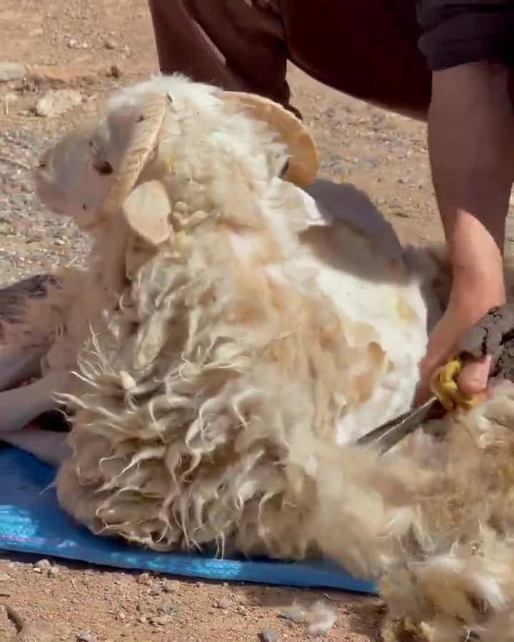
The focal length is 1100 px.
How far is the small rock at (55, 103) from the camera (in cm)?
467.2
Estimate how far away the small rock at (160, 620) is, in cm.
160.3
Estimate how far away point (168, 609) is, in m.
1.633
